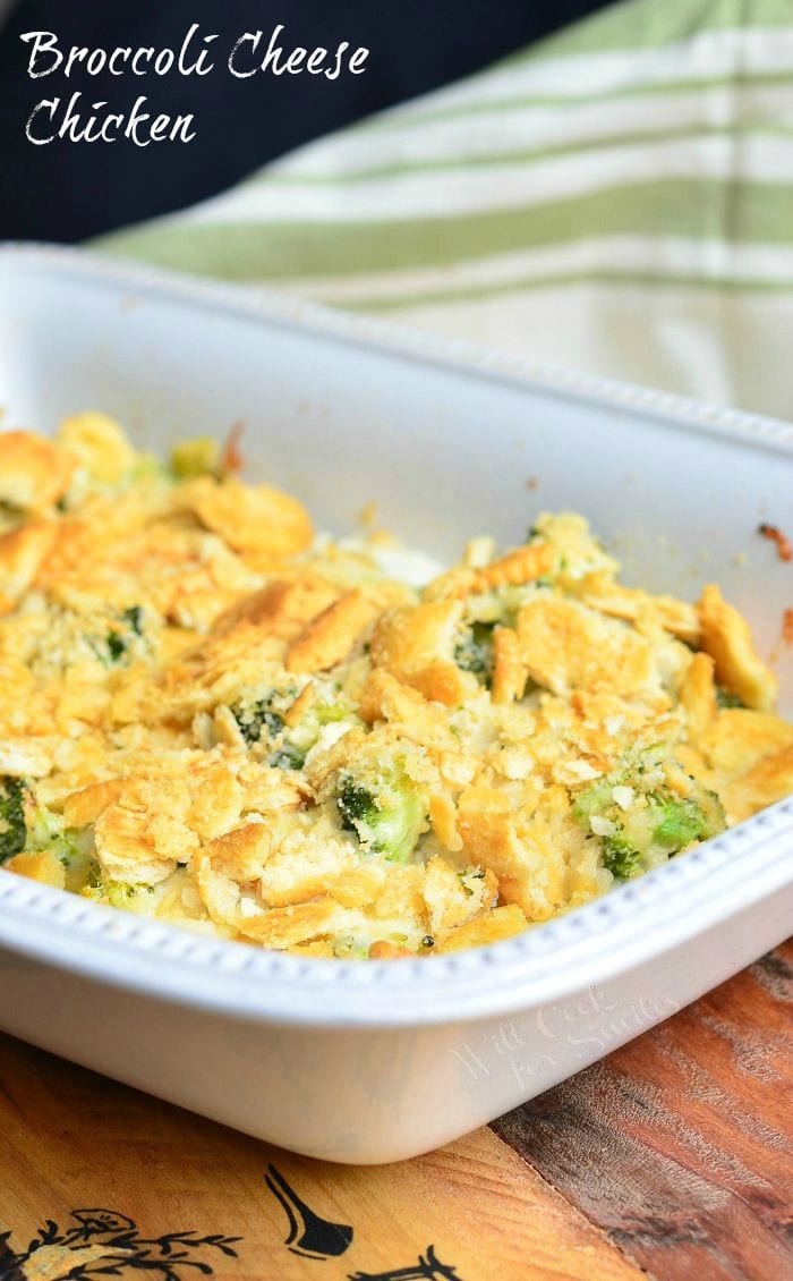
The green broccoli located at x=645, y=816 lies at roughly 22.2 inches from the camera.
The point at x=429, y=880 has a depth from the camera of 21.6 inches.
From the lens, the point at x=649, y=486 is about 27.4 inches away.
The depth of the point at x=270, y=972 is 17.9 inches.
As the crow flies, the green broccoli located at x=645, y=816 to the point at x=429, y=880 is 2.2 inches.
